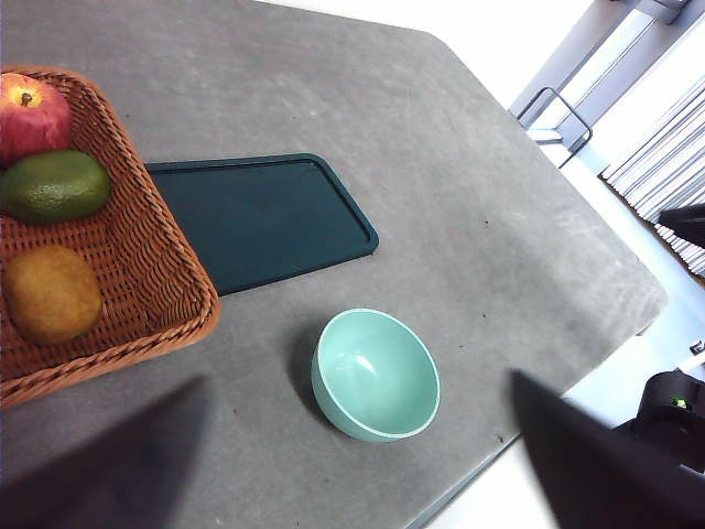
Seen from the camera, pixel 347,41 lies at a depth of 94.7 centimetres.
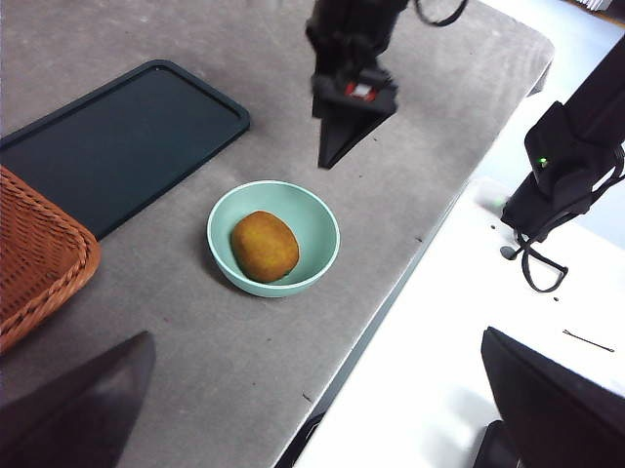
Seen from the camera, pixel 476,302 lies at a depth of 47.1 centimetres.
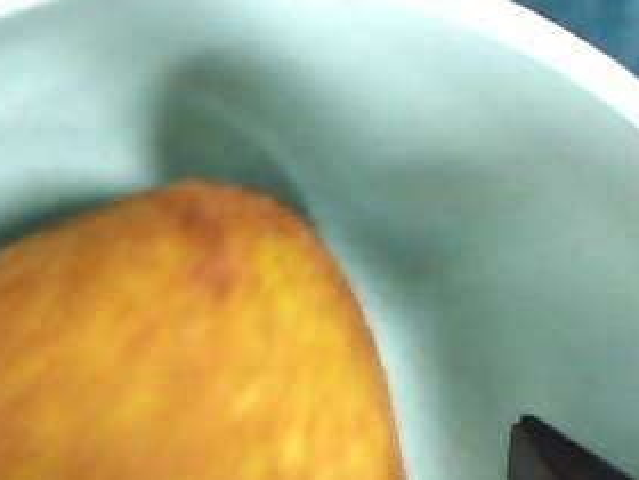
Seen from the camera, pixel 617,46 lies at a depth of 16.1 centimetres.
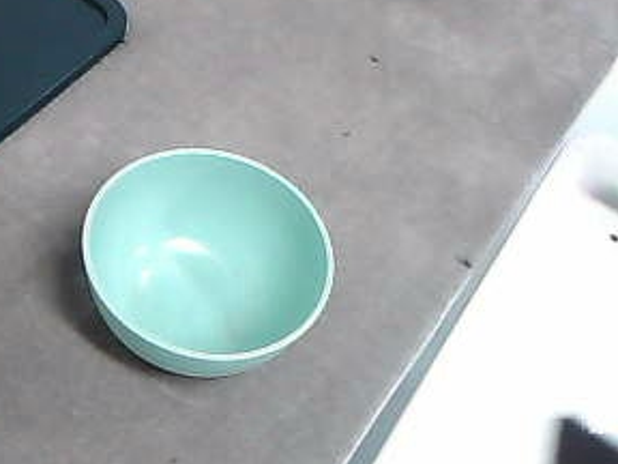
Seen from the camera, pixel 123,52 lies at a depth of 59.9 centimetres.
